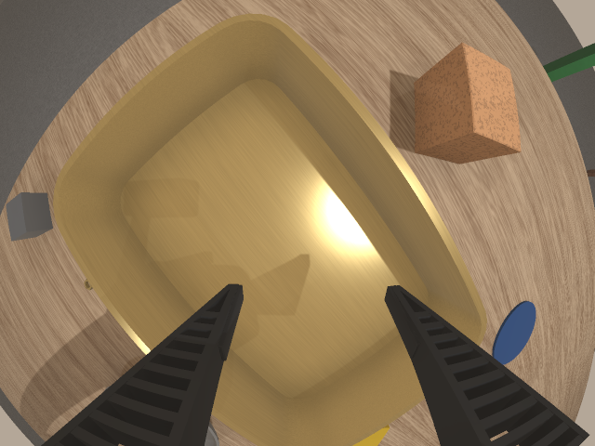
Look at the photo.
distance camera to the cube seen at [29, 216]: 13.9 cm
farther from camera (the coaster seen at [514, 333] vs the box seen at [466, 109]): the coaster
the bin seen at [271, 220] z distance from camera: 18.5 cm
